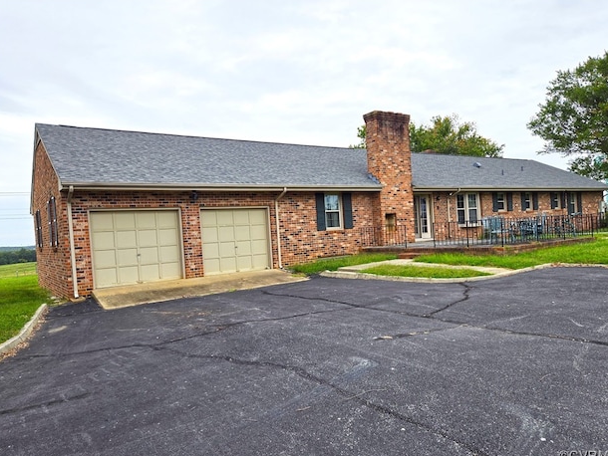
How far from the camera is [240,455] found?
292 cm

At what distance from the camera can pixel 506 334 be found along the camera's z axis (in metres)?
5.41

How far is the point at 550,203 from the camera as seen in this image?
23.8m

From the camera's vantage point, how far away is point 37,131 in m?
14.8

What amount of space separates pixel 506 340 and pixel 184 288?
873cm

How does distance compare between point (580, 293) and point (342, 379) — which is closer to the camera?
point (342, 379)

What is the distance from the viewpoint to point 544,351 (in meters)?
4.62

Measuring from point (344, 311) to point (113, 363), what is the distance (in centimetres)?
385

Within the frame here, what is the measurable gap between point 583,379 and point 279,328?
405 centimetres

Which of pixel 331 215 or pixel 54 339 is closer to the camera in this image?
pixel 54 339

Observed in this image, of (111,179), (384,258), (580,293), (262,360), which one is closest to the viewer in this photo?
(262,360)

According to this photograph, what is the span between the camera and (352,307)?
790 cm

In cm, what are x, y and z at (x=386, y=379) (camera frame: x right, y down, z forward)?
(80, 147, 408)

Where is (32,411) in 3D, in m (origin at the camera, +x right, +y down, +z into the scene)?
(-2.59, 1.75, 4.06)

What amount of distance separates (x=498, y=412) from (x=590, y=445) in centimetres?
64

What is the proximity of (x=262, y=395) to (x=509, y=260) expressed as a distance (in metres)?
10.1

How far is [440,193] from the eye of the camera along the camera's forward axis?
1970 cm

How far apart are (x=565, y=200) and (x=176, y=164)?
22.0 meters

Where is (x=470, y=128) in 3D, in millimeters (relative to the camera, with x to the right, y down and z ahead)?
(17889, -10623, 45273)

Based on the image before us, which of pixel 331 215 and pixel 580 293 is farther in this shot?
pixel 331 215

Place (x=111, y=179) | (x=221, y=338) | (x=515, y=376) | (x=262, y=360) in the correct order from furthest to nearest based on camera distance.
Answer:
(x=111, y=179), (x=221, y=338), (x=262, y=360), (x=515, y=376)

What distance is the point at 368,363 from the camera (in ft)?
15.0

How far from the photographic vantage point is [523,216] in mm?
22274
